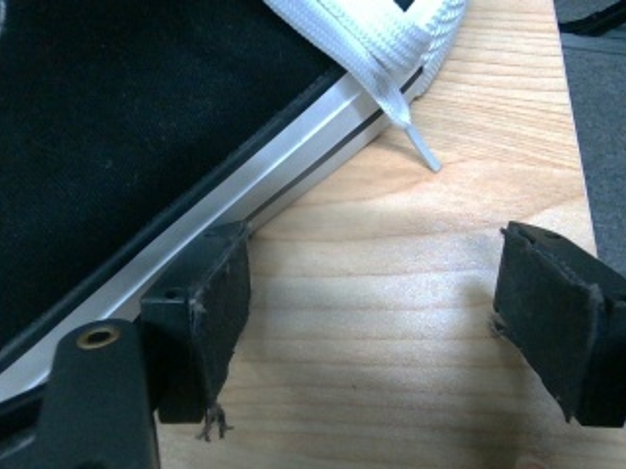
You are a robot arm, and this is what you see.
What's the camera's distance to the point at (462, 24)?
0.16 m
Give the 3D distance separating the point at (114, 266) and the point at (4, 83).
0.04 m
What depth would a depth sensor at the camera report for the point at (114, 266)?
0.09 m
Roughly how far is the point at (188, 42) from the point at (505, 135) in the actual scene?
0.10 m
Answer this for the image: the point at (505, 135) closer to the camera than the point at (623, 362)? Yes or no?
no
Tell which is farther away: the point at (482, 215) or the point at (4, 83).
the point at (482, 215)
